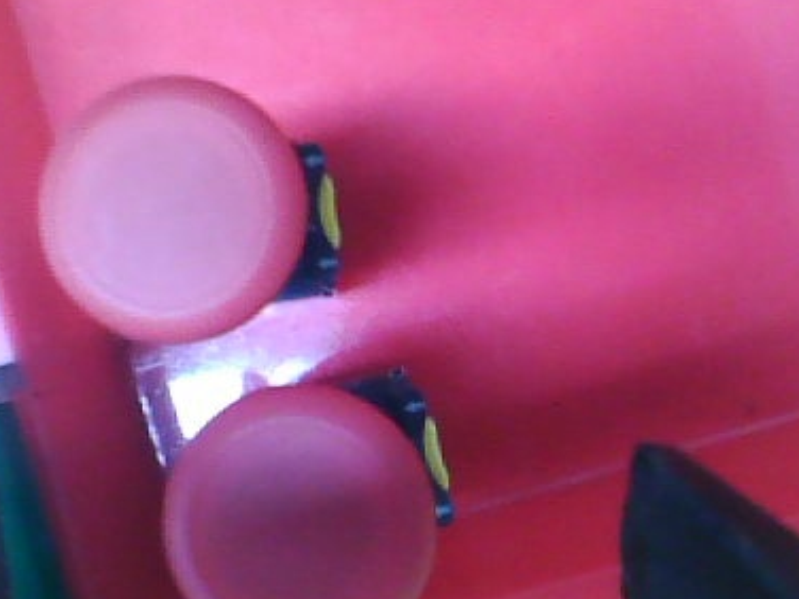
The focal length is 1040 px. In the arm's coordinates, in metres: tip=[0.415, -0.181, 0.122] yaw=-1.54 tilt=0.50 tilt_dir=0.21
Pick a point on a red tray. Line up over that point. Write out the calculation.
Red tray: pixel (651, 92)
Spot straight below the gripper: (335, 525)
Gap right in the image ≈ 0.058 m
Gap up in the image ≈ 0.073 m
Image right, in the arm's axes = (cos(yaw), sin(yaw)) = (cos(-1.54), sin(-1.54)) = (0.031, -1.000)
Image up, in the arm's axes = (-sin(yaw), cos(yaw)) = (1.000, 0.031)
Move = gap right * image right + gap up * image up = 0.058 * (0.031, -1.000) + 0.073 * (1.000, 0.031) = (0.075, -0.056) m
Goal = tip + move = (0.415, -0.181) + (0.075, -0.056) = (0.490, -0.237) m
Distance to move = sqrt(0.075^2 + (-0.056)^2) = 0.094 m
Lined up already (within 0.02 m)? 0.094 >= 0.02, so no
